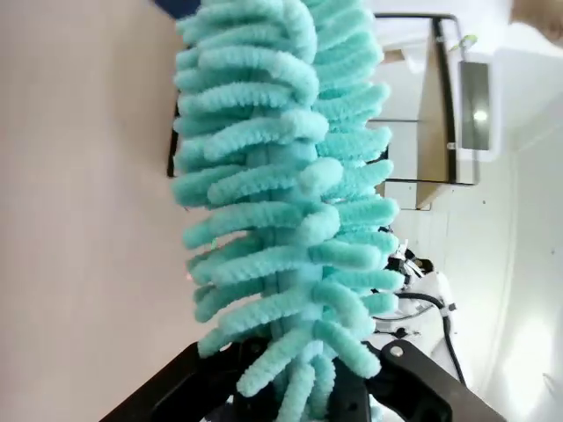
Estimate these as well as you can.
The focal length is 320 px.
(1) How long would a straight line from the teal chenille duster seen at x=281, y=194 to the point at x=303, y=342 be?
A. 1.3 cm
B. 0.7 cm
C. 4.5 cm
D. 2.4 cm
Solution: C
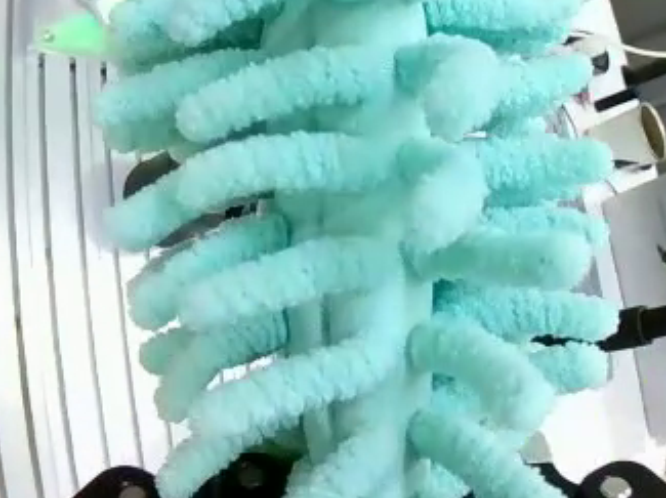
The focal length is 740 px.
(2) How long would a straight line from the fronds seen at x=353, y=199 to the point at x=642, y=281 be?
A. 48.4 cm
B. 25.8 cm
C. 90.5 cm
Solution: C
